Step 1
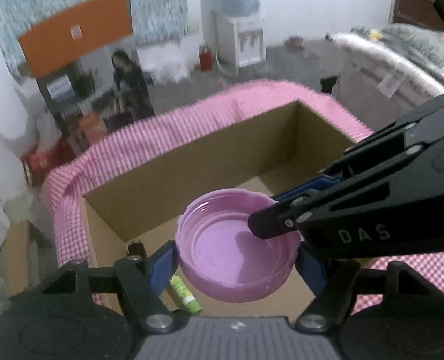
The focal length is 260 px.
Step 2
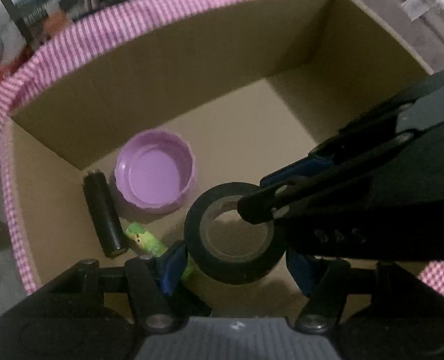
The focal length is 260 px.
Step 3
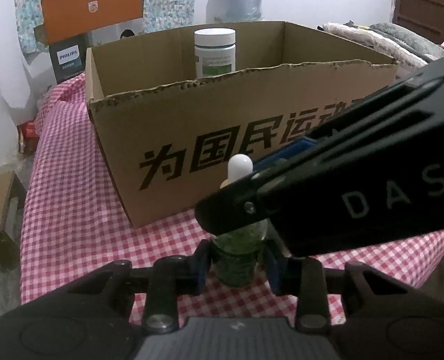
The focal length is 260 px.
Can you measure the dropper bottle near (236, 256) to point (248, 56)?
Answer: 14.0 in.
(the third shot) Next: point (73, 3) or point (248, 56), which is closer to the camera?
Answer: Point (248, 56).
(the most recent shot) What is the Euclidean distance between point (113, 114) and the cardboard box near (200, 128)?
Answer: 2.4 in.
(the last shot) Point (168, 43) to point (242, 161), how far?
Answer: 11.5 in.
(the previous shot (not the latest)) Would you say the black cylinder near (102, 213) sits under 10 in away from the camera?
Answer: Yes.
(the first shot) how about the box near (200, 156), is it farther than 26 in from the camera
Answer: No.
